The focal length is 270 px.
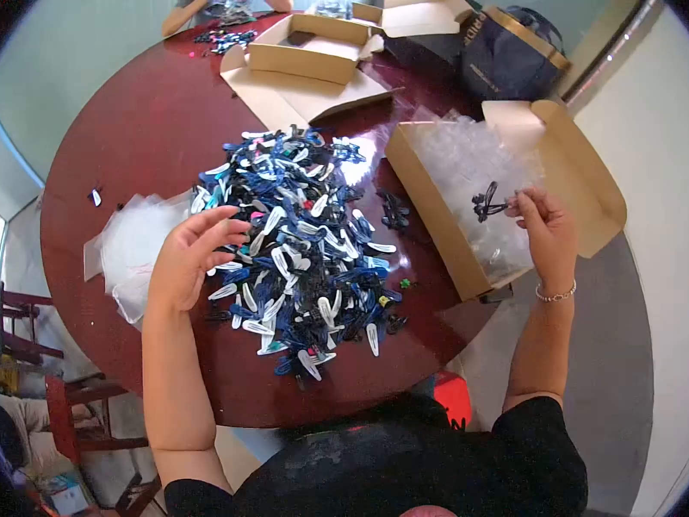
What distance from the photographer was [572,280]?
22.2 centimetres

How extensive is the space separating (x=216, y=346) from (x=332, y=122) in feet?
1.492

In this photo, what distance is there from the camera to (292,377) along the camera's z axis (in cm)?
33.5

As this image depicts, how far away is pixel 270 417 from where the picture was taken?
33.4cm

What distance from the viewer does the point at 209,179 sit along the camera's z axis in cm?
40.3

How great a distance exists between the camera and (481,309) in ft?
1.450

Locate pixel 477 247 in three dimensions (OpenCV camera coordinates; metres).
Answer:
(0.214, -0.018, 0.389)

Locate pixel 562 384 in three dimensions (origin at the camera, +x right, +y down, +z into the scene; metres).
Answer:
(0.309, 0.181, 0.247)

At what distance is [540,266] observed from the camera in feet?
0.771

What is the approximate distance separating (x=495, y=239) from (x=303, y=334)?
1.076ft

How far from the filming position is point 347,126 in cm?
49.3

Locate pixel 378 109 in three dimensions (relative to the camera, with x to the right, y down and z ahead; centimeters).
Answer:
(7.1, -31.7, 49.8)

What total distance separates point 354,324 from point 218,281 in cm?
20.3

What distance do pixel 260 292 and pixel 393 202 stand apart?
0.884ft

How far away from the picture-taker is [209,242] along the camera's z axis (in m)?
0.248

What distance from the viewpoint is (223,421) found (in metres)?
0.333
